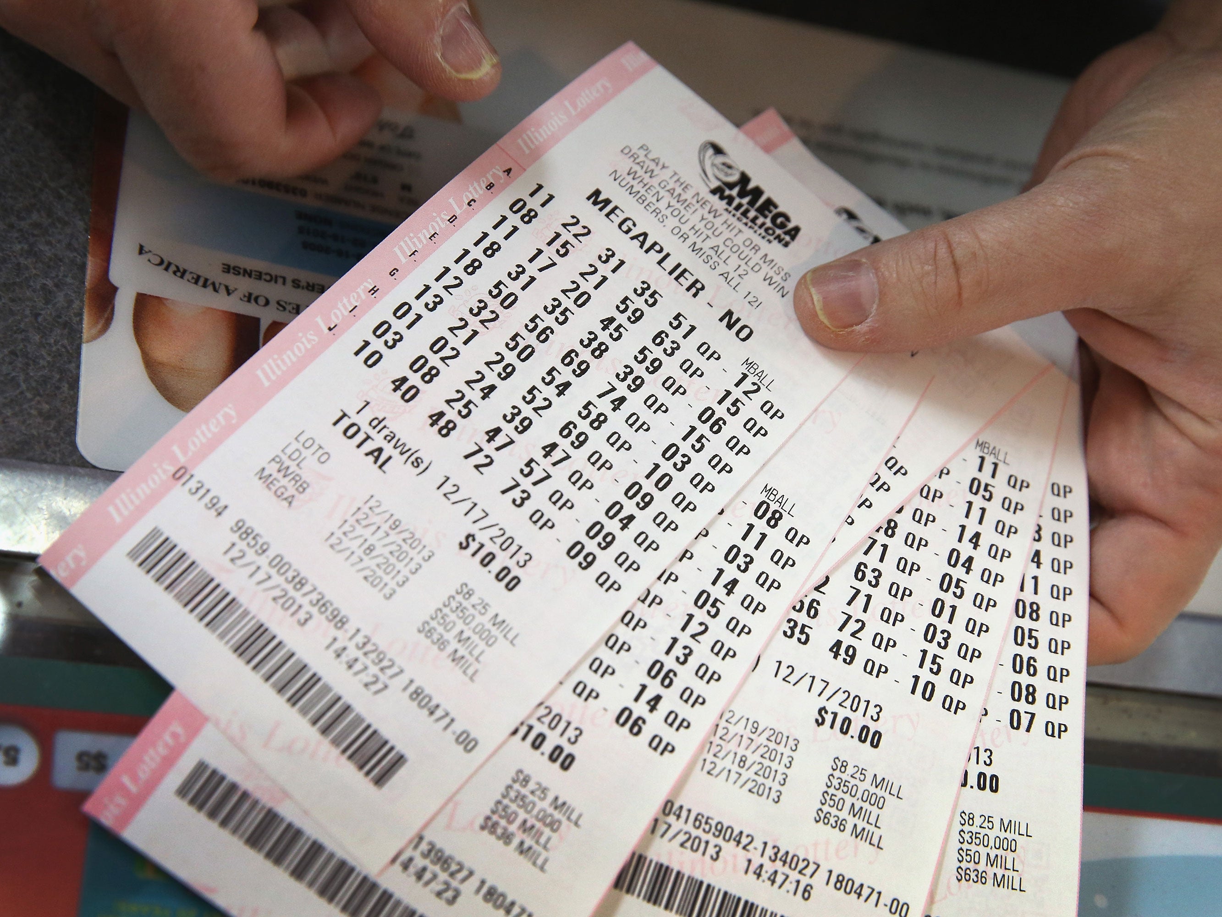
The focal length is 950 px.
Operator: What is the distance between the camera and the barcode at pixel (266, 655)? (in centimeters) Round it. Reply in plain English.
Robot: It's 17 cm away.
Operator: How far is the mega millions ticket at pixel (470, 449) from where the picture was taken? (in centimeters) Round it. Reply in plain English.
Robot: 18 cm.
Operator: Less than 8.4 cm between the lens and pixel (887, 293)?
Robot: No
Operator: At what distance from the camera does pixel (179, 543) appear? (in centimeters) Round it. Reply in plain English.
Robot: 17 cm or so.
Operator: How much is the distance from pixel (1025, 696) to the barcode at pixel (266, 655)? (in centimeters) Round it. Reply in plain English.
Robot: That's roughly 15 cm.
